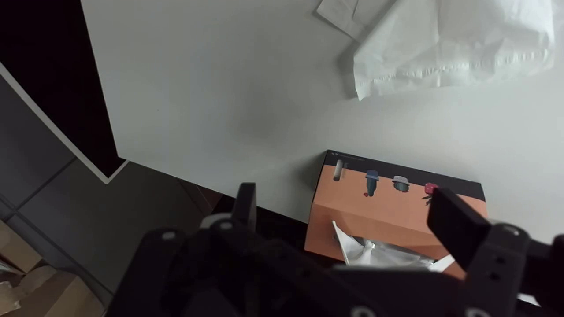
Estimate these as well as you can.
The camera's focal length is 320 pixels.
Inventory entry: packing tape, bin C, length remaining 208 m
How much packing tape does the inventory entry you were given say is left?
The entry says 208 m of packing tape is left.
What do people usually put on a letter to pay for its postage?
A stamp.
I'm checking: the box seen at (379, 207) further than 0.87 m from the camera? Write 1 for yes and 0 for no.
0
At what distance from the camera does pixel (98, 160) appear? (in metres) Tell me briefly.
Around 1.192 m.
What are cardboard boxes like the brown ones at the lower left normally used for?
They are normally used for packing, storing or shipping goods.
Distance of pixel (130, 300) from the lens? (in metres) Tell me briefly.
The depth is 0.080 m.
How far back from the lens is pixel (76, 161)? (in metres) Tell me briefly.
I'd estimate 1.246 m.
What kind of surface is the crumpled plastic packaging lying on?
A plain white tabletop.
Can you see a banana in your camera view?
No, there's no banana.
